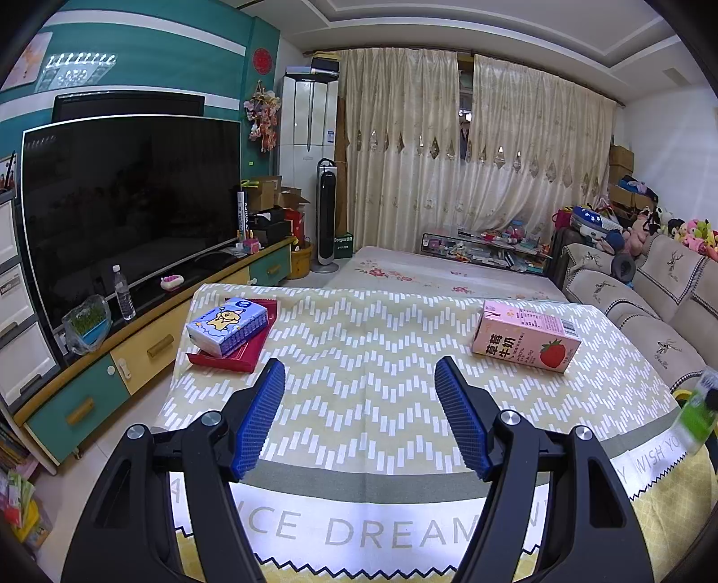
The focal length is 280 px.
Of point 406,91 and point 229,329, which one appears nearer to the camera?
point 229,329

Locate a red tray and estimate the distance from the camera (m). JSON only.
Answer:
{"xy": [242, 361], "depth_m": 0.230}

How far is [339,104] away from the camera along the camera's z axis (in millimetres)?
2228

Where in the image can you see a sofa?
[646, 314]

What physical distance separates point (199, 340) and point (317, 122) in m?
2.438

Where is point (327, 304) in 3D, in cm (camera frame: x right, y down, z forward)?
(-3.3, 1.0, 32.0)

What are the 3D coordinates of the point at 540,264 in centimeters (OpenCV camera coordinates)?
(171.9, -29.7, 215.9)

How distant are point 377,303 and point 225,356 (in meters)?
0.177

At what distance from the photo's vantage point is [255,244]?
1642 millimetres

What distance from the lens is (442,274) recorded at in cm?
201.0

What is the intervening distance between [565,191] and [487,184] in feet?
2.924

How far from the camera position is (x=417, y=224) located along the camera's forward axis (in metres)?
2.737

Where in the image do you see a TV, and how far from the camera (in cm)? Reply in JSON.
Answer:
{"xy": [130, 211], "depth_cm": 95.4}

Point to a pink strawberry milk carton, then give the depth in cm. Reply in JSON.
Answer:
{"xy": [525, 341], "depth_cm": 24.7}

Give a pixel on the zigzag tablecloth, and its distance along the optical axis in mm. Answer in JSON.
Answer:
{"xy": [359, 323], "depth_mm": 308}

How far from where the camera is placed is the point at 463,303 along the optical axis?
329 millimetres

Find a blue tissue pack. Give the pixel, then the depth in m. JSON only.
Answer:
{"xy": [227, 325], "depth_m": 0.248}

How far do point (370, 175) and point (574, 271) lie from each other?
2.099 meters

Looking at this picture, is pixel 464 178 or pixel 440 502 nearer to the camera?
pixel 440 502

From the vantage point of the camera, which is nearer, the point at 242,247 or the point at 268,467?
the point at 268,467

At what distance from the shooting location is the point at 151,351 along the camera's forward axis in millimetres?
938

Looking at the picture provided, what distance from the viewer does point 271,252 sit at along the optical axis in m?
1.806

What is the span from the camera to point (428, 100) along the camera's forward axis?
215.0 centimetres
